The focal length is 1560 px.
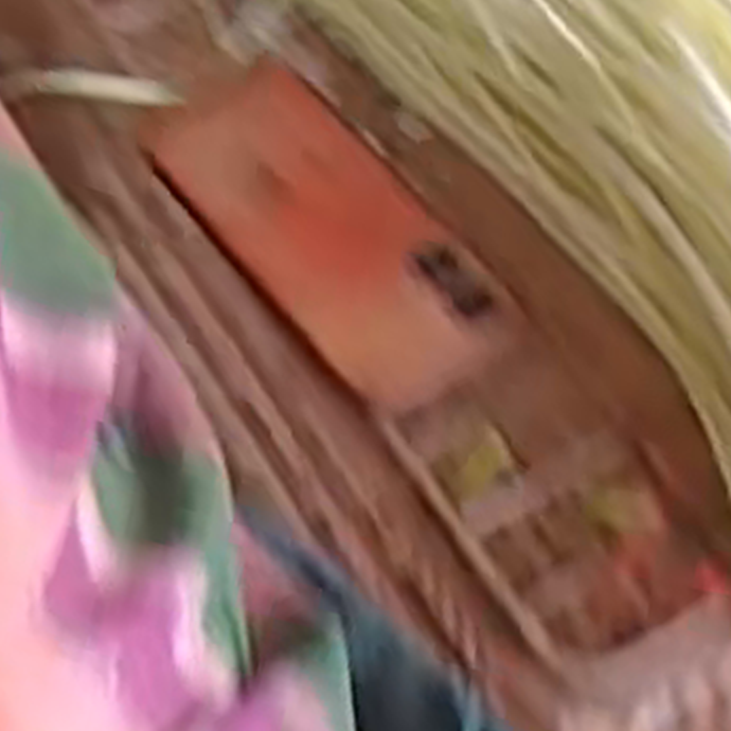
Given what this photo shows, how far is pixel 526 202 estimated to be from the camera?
0.62 metres

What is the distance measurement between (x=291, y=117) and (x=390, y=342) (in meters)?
0.13

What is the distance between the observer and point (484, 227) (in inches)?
24.45

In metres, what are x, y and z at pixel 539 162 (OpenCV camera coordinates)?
(0.068, -0.080, 0.613)

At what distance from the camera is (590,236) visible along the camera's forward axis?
0.60 metres

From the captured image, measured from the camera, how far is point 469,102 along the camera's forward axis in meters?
0.63

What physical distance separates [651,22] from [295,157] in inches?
5.94

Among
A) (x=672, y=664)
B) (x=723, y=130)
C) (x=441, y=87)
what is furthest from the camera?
(x=441, y=87)

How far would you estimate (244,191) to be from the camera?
628mm

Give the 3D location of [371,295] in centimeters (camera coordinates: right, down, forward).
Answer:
(0.3, -2.6, 59.2)

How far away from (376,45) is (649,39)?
0.12m

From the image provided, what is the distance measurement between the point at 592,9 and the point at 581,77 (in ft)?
0.09

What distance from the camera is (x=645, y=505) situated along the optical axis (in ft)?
1.79

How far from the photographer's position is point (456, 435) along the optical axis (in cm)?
56.8

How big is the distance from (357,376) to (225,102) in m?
0.15

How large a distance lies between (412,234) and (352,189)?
0.04 metres

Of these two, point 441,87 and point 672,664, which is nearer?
point 672,664

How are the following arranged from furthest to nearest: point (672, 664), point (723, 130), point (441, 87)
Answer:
point (441, 87)
point (723, 130)
point (672, 664)

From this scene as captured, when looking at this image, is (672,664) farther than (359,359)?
No

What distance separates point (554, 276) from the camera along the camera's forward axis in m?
0.60

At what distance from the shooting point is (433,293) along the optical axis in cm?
59.1

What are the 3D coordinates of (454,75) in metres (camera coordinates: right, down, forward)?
(0.036, -0.117, 0.629)
